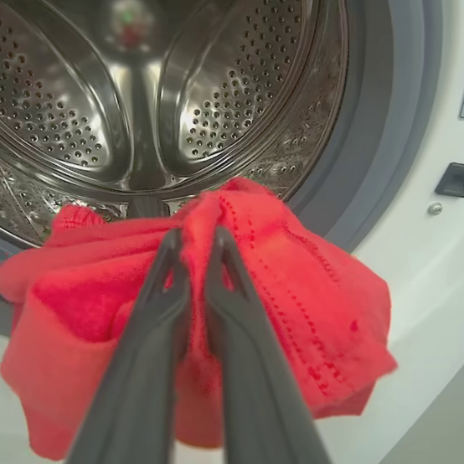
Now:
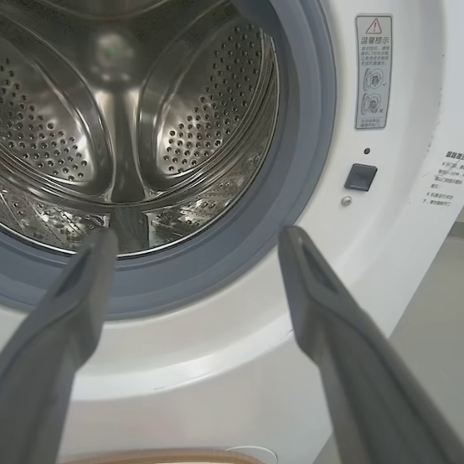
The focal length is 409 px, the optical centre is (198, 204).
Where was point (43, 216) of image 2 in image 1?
[54, 207]
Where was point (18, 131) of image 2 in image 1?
[24, 111]
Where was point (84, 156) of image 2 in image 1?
[98, 138]
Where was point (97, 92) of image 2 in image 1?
[112, 65]
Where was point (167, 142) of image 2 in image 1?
[191, 123]
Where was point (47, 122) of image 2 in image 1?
[56, 100]
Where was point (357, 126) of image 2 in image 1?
[461, 113]
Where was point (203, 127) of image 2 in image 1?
[231, 106]
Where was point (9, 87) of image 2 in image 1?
[13, 60]
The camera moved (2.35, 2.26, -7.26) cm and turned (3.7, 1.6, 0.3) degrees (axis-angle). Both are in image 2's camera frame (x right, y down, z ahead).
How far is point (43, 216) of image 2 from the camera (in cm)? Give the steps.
Same point in image 1: (54, 207)
Lens distortion: small
Corrected for the turn = (54, 207) rotated by (-3.7, -1.6, -0.3) degrees = (41, 234)
Shift in y = 234 - 216 = 18 px
Pixels from centre = 234 - 204 = 30 px
Depth = (focal length × move down - pixels from centre × move ahead) / shift = (409 × 2.26 - 30 × (-7.26)) / 18 = (924.34 - (-217.8)) / 18 = 1142.14 / 18 = 63.5 cm
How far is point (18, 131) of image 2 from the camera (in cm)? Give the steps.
Same point in image 1: (24, 111)
Lens distortion: small
Corrected for the turn = (24, 111) rotated by (-3.7, -1.6, -0.3) degrees = (12, 138)
Shift in y = 138 - 131 = 7 px, too small to triangulate
Depth by eye ≈ 64.2 cm
